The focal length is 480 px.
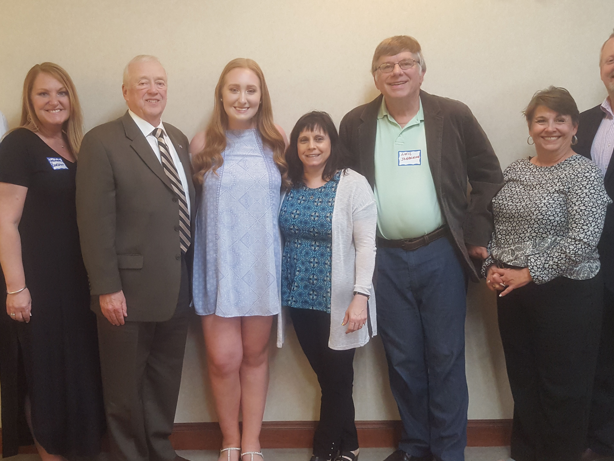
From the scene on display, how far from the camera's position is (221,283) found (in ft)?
6.79

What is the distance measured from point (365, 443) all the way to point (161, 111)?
2.01 m

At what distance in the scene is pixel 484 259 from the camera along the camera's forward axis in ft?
7.61

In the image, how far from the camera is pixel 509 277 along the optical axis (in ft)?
7.00

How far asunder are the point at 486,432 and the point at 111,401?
1975 millimetres

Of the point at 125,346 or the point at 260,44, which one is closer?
the point at 125,346

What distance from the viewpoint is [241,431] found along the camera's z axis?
2.45m

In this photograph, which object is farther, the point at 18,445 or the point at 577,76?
the point at 577,76

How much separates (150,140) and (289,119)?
777 mm

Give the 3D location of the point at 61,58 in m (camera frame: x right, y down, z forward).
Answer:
(-1.26, -0.88, 2.35)

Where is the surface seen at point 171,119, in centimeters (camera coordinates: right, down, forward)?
(-71, -58, 244)

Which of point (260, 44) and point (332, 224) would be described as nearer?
point (332, 224)

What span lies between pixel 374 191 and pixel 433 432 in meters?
1.20

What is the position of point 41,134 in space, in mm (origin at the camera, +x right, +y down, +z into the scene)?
(-1172, -424, 2017)

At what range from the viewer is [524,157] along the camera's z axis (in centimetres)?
236

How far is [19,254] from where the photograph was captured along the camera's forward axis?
1887mm

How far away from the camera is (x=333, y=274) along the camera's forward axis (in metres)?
2.05

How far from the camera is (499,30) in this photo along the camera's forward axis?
254 centimetres

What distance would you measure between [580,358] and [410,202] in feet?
3.22

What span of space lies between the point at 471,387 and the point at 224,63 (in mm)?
2176

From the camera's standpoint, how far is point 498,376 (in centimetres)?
269
